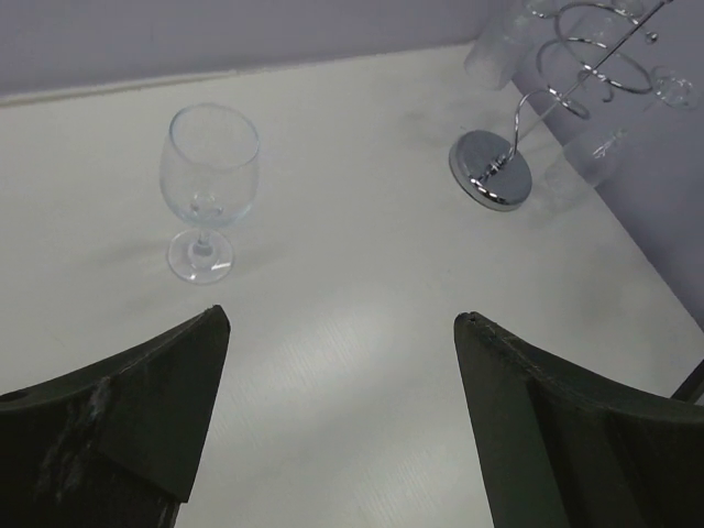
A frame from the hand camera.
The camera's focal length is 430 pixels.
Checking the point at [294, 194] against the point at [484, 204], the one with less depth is the point at [294, 194].
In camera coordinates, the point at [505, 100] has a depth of 81 centimeters.
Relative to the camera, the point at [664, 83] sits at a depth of 52 centimeters.
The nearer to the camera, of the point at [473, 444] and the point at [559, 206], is the point at [473, 444].
